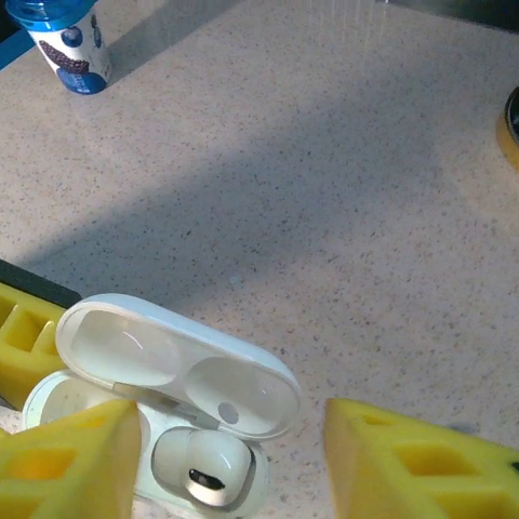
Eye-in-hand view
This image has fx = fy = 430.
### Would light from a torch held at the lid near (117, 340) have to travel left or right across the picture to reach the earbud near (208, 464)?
right

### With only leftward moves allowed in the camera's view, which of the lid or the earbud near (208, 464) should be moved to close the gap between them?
the earbud

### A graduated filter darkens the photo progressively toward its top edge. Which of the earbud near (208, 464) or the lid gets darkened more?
the lid

